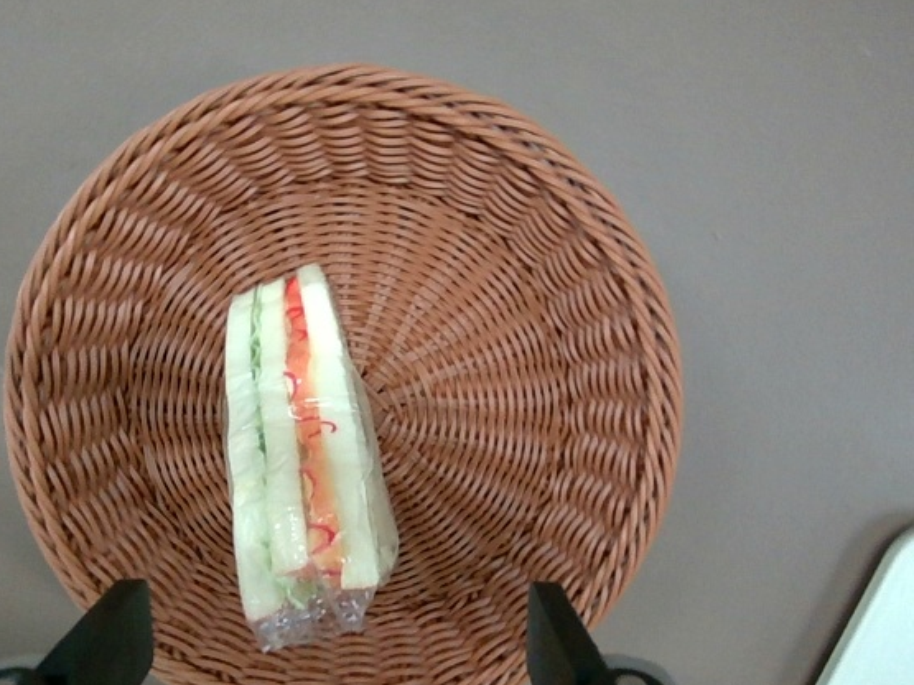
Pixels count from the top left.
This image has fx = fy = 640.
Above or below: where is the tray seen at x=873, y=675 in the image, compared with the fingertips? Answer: below
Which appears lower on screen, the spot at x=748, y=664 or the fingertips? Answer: the spot at x=748, y=664
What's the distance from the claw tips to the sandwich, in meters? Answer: 0.079
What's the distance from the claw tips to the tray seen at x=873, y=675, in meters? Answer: 0.356
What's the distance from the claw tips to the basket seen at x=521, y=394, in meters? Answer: 0.176
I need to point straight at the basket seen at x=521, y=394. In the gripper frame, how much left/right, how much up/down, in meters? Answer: right: 0.077 and up: 0.023
